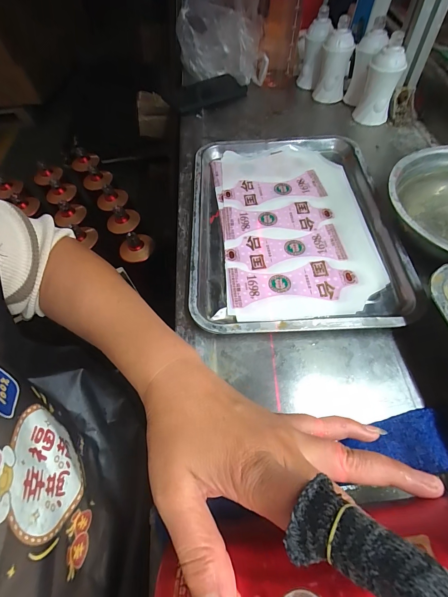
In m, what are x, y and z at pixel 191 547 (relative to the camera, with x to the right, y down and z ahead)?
(-0.015, 0.117, 0.138)

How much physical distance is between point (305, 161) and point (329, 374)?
0.348 metres

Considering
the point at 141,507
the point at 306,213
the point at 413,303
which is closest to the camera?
the point at 141,507

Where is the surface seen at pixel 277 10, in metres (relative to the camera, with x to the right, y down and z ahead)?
(0.104, -0.563, 0.579)

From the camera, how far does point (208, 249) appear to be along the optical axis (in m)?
0.393

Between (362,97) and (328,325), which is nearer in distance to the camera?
(328,325)

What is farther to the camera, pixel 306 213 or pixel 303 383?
pixel 306 213

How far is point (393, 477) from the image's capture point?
16.5cm

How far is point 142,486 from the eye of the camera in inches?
11.10

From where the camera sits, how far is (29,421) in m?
0.207

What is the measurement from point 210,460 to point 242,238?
297 millimetres

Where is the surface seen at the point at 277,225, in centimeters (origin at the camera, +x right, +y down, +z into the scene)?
(7.4, -10.2, 41.2)

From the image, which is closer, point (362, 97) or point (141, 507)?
point (141, 507)

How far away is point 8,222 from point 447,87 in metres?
0.738

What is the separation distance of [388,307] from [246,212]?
222 mm

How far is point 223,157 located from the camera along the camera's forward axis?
490 millimetres

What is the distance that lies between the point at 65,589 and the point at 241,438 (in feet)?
0.555

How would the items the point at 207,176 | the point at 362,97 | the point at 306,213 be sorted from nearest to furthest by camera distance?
the point at 306,213, the point at 207,176, the point at 362,97

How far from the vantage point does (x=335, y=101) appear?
1.907 ft

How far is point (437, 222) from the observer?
39.4 centimetres

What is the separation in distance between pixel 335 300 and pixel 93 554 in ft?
1.058

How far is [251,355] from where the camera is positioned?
0.315m

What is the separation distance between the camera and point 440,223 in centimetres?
39.4
